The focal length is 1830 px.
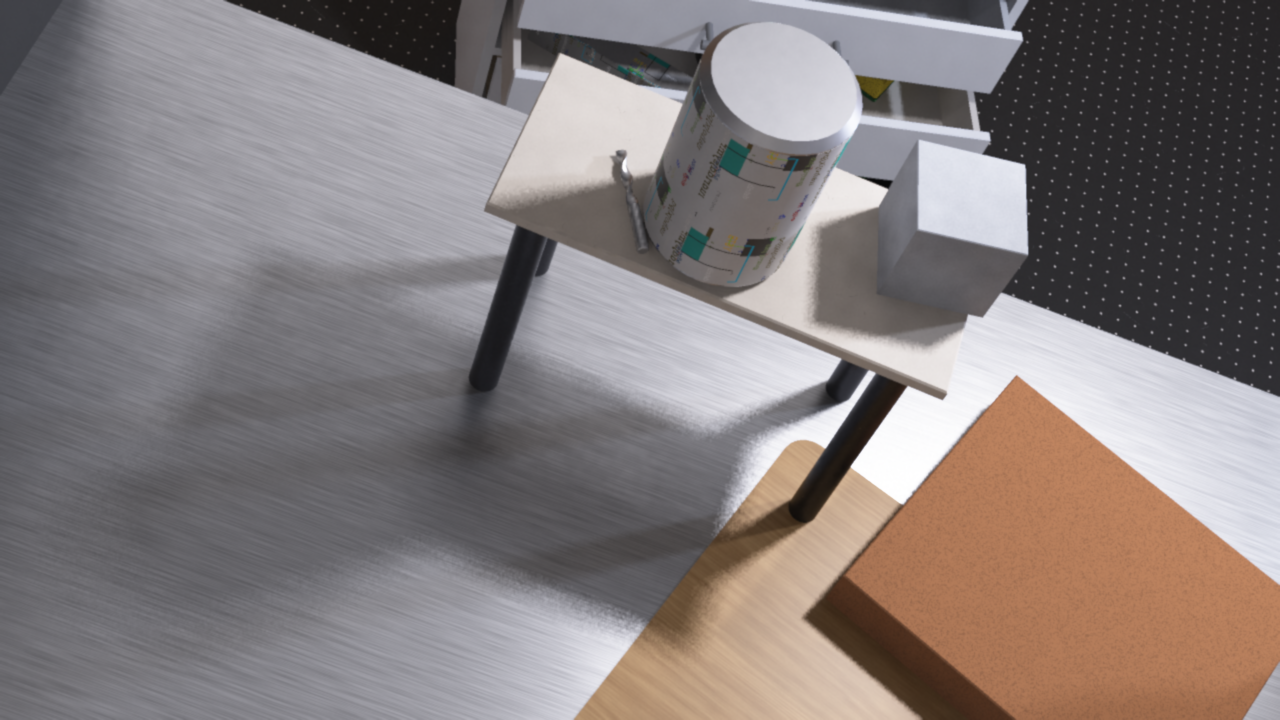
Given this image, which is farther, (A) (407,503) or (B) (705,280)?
(A) (407,503)

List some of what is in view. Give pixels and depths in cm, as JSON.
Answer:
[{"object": "can", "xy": [750, 152], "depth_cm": 77.7}]

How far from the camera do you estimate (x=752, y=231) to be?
821 mm

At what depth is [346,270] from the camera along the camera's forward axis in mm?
1010

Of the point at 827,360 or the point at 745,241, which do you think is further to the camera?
the point at 827,360

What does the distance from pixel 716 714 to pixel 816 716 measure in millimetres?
53

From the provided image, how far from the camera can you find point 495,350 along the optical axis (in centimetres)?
95.4

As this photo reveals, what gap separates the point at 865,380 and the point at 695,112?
1.013 feet

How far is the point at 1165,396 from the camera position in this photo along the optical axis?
110.3 cm

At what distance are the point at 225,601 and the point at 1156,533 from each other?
1.650 feet

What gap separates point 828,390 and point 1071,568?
16.7cm

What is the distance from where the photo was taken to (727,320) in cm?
105.4

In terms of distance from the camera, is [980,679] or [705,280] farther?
[980,679]

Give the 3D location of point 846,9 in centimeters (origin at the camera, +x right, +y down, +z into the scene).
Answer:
(22.0, -37.3, 194.5)

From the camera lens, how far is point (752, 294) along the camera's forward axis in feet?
2.84

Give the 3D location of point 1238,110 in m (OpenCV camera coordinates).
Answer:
(0.868, -0.362, 2.646)

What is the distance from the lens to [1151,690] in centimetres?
95.6

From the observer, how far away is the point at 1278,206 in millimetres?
2562
